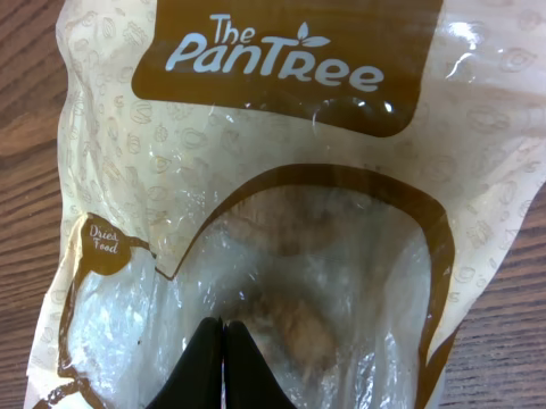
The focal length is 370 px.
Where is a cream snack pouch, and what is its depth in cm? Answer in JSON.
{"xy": [382, 182], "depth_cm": 10.5}
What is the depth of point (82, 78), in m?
0.12
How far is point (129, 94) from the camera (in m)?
0.12
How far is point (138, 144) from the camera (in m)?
0.12
